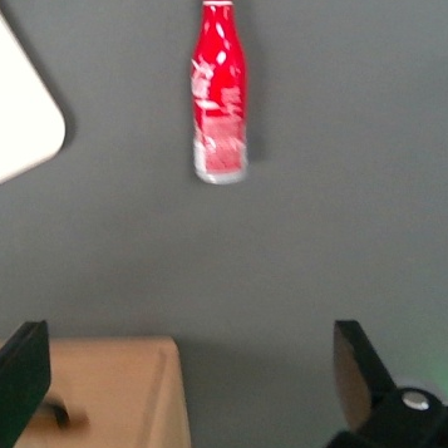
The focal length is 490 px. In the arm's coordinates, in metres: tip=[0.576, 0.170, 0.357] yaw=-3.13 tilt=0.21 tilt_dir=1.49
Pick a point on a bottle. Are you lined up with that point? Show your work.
Bottle: at (217, 63)
Going straight down, the gripper lands at: (213, 110)
Gap right in the image ~ 0.005 m
Gap up in the image ~ 0.043 m
Image right, in the arm's axes = (cos(yaw), sin(yaw)) = (cos(-3.13), sin(-3.13)) = (-1.000, -0.012)
Image up, in the arm's axes = (-sin(yaw), cos(yaw)) = (0.012, -1.000)
Move = gap right * image right + gap up * image up = 0.005 * (-1.000, -0.012) + 0.043 * (0.012, -1.000) = (-0.004, -0.043) m
Goal = tip + move = (0.576, 0.170) + (-0.004, -0.043) = (0.572, 0.127) m
Distance to move = sqrt((-0.004)**2 + (-0.043)**2) = 0.043 m
Lined up (within 0.02 m)? 0.043 >= 0.02, so no
